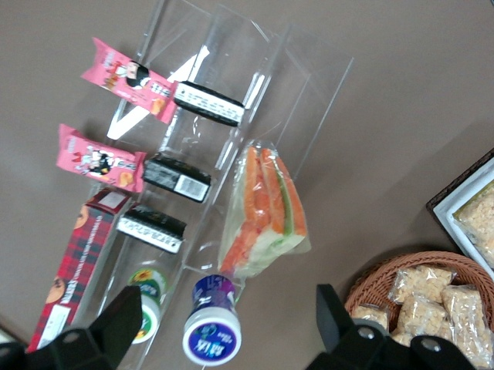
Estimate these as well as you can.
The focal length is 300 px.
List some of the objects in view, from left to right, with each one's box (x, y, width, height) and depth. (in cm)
red plaid cookie box: [28, 189, 102, 163], 36.8 cm
pink snack package: [56, 124, 90, 68], 39.8 cm
pink snack package: [81, 38, 97, 85], 36.6 cm
clear plastic display rack: [86, 0, 267, 370], 45.3 cm
black candy package: [117, 203, 69, 51], 34.3 cm
black candy package: [143, 153, 68, 50], 32.7 cm
wrapped sandwich: [218, 144, 89, 134], 23.7 cm
brown wicker basket: [345, 251, 149, 80], 48.6 cm
wrapped rice cracker: [351, 304, 37, 27], 51.1 cm
wrapped rice cracker: [389, 264, 66, 40], 51.1 cm
wrapped rice cracker: [396, 295, 51, 41], 49.2 cm
wrapped rice cracker: [435, 320, 19, 21], 50.2 cm
wrapped rice cracker: [442, 285, 52, 83], 50.2 cm

